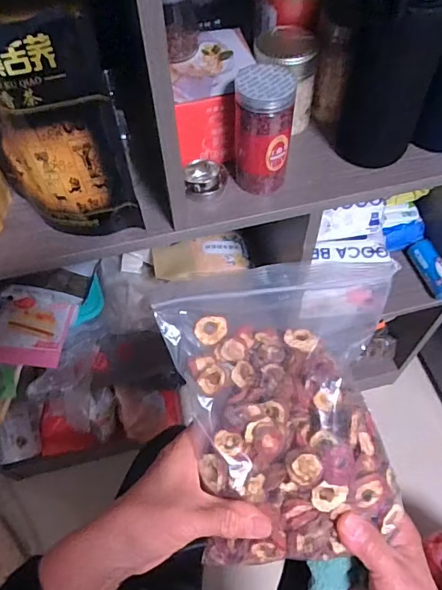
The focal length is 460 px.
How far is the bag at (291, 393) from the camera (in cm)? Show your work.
Endpoints: (276, 264), (276, 561)
True span ≈ 21.3 cm
Span in the image = 561 − 264 = 297 px
Distance from the camera = focal length × true span ÷ span in the image = 460 × 21.3 ÷ 297 = 33.0 cm
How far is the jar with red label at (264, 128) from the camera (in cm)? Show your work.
Endpoints: (265, 63), (264, 194)
True span ≈ 13.7 cm
Span in the image = √((265 − 264)² + (194 − 63)²) = 131 px
Distance from the camera = focal length × true span ÷ span in the image = 460 × 13.7 ÷ 131 = 48.1 cm
